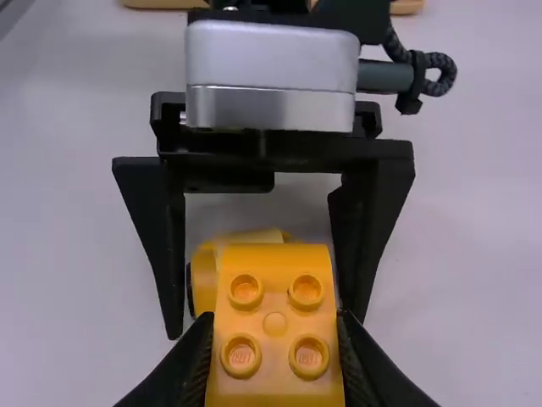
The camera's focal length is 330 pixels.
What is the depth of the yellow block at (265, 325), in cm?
8.5
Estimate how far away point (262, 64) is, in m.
0.080
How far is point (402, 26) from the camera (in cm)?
38.4
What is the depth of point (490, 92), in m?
0.309
